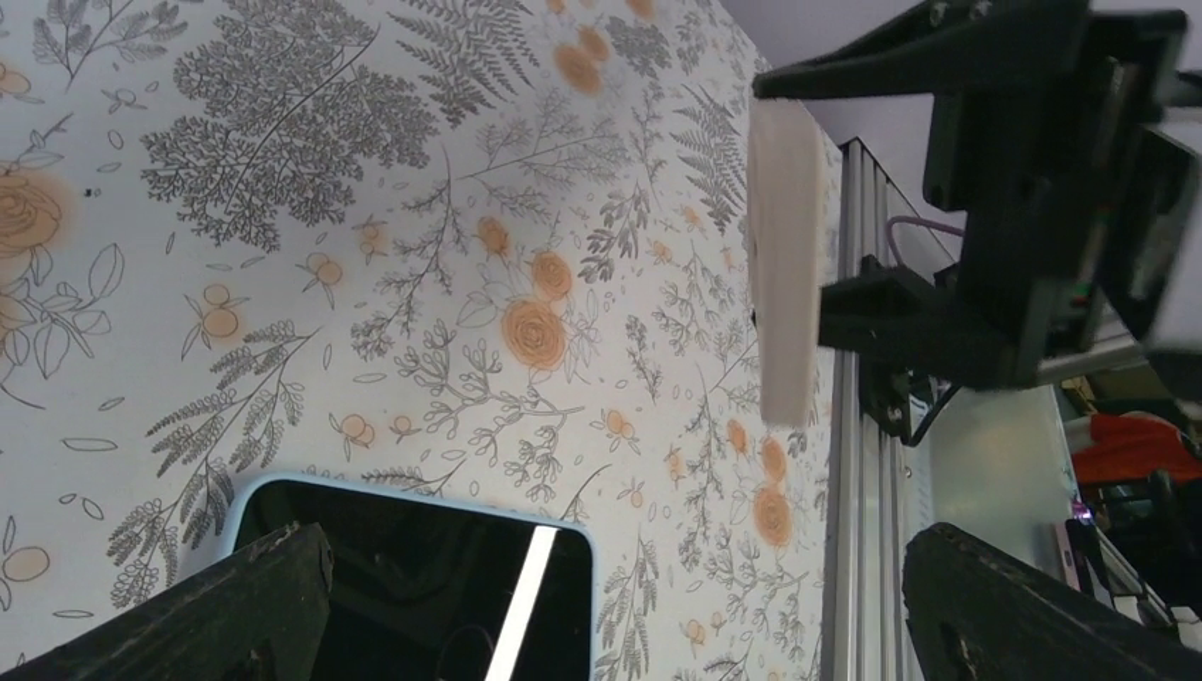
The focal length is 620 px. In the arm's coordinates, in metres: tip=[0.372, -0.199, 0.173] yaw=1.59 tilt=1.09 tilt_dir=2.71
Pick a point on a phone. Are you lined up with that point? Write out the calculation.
Phone: pixel (465, 580)
Spot straight below the gripper: (305, 614)
Error right in the picture ≈ 0.053 m
Error up in the picture ≈ 0.014 m
Picture right, in the arm's axes = (cos(yaw), sin(yaw)) = (cos(1.59), sin(1.59)) = (-0.019, 1.000)
Picture up, in the arm's axes = (-sin(yaw), cos(yaw)) = (-1.000, -0.019)
Move = error right * picture right + error up * picture up = 0.053 * (-0.019, 1.000) + 0.014 * (-1.000, -0.019) = (-0.015, 0.053) m
Target = tip + move = (0.372, -0.199) + (-0.015, 0.053) = (0.357, -0.146) m
Length of the move = sqrt((-0.015)^2 + 0.053^2) = 0.055 m
Lined up (within 0.02 m)? 0.055 >= 0.02, so no
